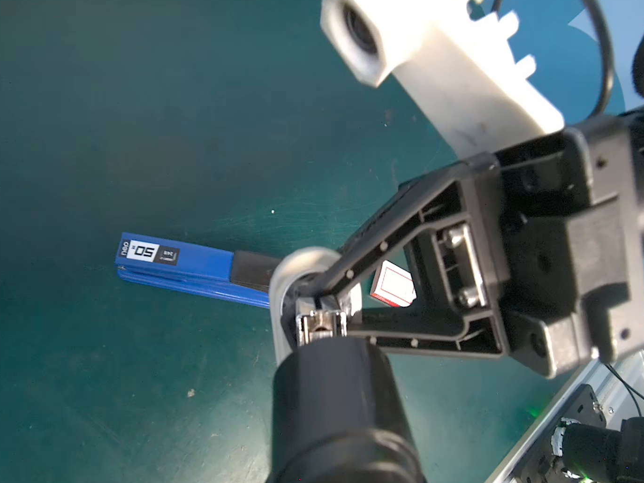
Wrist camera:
Query: The surface at <208, 397> — depth, in cm?
Result: 26.0 centimeters
Query: Quick one: depth of the surface at <397, 53>, in cm?
Result: 10.4 centimeters
Query: Depth estimate for the surface at <145, 205>, please. (Unit: cm)
Result: 28.4 centimeters
Query: What's the depth to the surface at <26, 98>, in cm?
Result: 27.3 centimeters
Query: Is the separation between the surface at <141, 338> and the camera under 10 centimeters? (yes/no)
Result: no
Query: depth of the surface at <201, 163>
(Unit: cm)
Result: 31.2 centimeters
Query: What's the depth to the surface at <392, 246>, in cm?
Result: 10.2 centimeters
Query: How long would a straight line from the surface at <145, 205> to the surface at <26, 98> be, in cm?
Result: 10.8 centimeters
